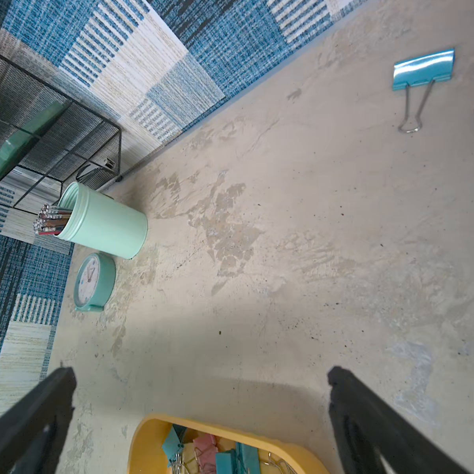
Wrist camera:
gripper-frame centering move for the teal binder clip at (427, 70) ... right: 242 millimeters; up: 108 millimeters
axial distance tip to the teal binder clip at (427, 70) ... 270 millimeters
